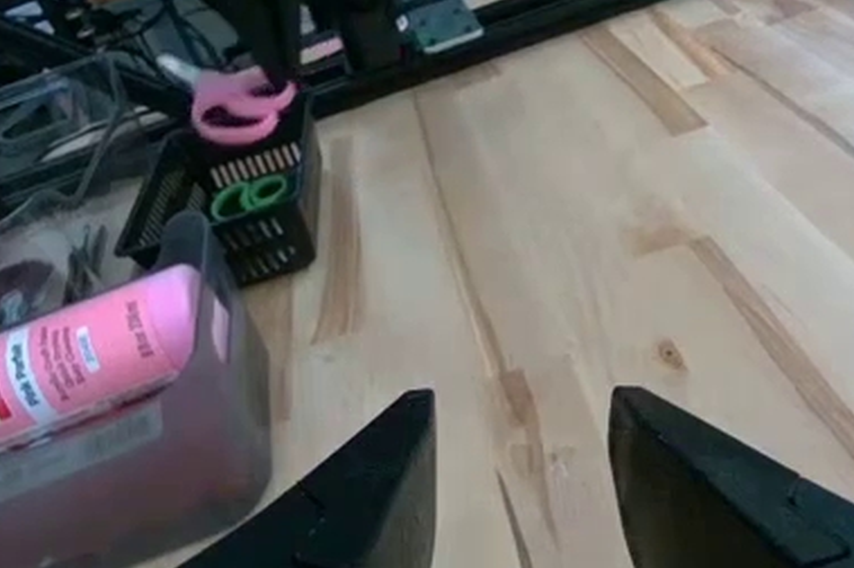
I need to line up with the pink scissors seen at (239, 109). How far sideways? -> Left by 14 centimetres.
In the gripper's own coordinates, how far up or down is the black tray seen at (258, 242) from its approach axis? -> Down by 6 centimetres.
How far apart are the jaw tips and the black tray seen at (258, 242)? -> 34 centimetres.
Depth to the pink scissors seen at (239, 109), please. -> 41 centimetres.
